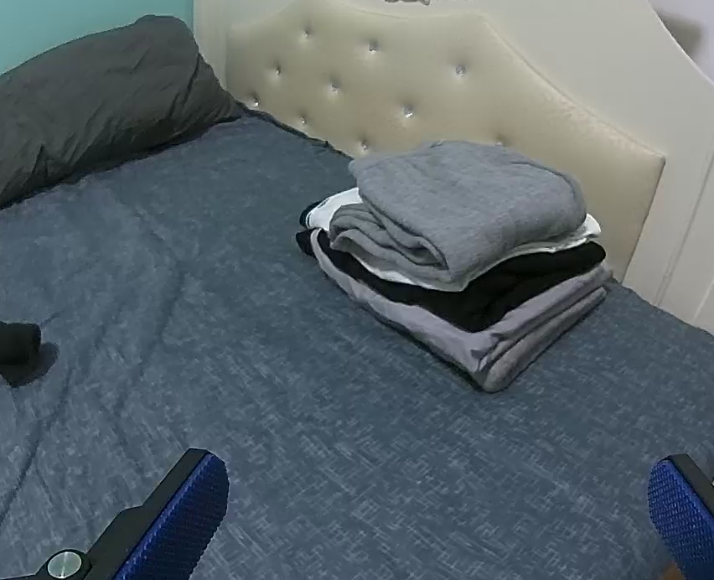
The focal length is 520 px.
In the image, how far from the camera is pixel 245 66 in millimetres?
1173

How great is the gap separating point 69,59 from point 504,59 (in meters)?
0.894

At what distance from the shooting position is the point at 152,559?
80mm

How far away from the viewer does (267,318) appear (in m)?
0.672

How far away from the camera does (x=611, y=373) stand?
0.555 meters

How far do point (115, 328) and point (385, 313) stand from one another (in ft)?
1.189

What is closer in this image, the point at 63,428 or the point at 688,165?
the point at 63,428

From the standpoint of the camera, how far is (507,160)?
593mm

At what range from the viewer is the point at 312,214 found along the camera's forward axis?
75.7cm

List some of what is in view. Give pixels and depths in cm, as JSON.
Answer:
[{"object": "headboard", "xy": [435, 82], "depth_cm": 80.7}, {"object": "bed", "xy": [350, 484], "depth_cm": 47.0}, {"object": "grey rolled duvet", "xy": [42, 122], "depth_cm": 88.3}]

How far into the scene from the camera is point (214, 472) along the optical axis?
0.107 m

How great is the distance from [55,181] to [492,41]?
0.877 m

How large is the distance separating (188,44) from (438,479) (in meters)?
1.048

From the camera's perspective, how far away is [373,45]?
867mm

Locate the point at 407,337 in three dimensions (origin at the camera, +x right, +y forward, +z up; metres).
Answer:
(0.061, 0.627, -0.058)

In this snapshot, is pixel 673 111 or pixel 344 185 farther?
pixel 344 185

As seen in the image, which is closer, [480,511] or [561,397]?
[480,511]

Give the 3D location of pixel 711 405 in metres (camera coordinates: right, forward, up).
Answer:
(0.421, 0.507, -0.140)
